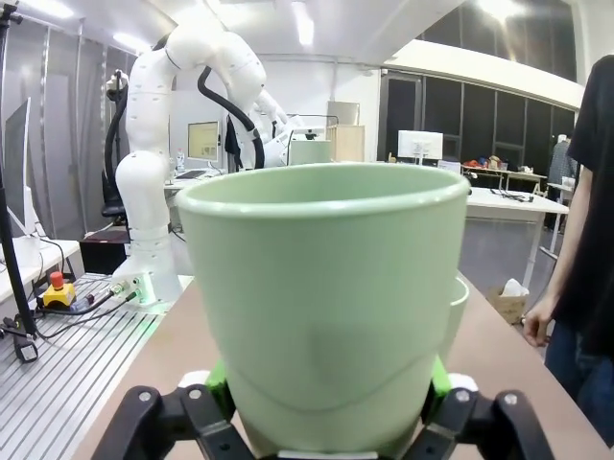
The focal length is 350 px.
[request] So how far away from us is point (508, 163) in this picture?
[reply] 17.4 feet
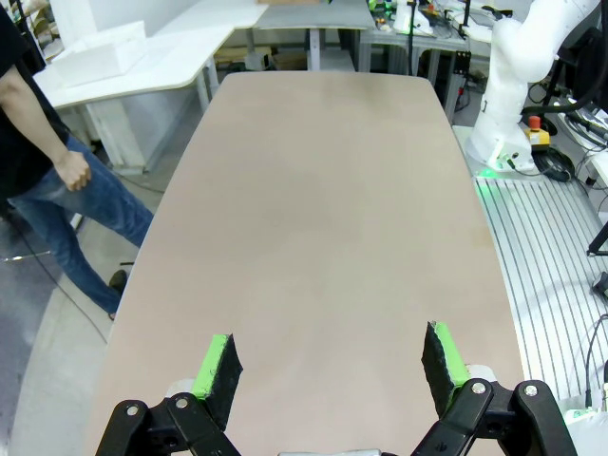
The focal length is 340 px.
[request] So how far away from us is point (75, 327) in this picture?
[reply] 4.7 feet
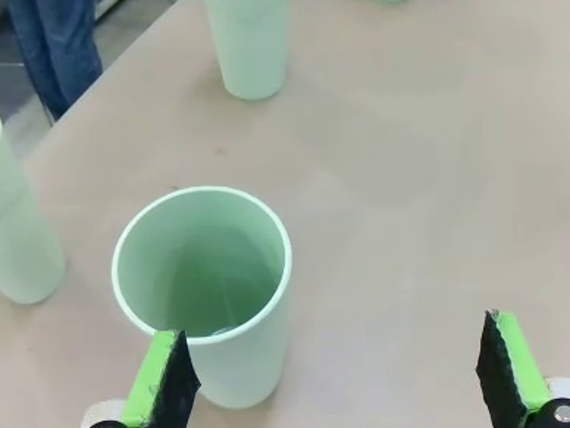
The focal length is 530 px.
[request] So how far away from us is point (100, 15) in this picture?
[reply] 7.1 feet
